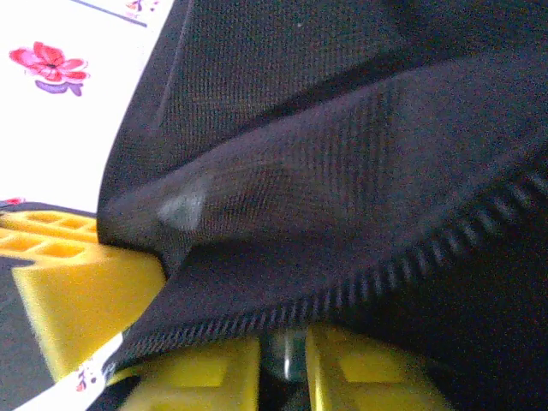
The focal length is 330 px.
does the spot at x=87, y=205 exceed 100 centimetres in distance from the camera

No.

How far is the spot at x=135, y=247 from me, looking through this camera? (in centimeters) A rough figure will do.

Around 12 centimetres.

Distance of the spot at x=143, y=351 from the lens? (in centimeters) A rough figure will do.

Around 7 centimetres.

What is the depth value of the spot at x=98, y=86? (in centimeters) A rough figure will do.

Around 63 centimetres.

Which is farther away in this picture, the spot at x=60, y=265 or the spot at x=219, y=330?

The spot at x=60, y=265.

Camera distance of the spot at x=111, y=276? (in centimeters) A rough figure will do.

Around 10 centimetres.

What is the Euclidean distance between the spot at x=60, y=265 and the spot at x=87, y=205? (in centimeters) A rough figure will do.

Around 61 centimetres.

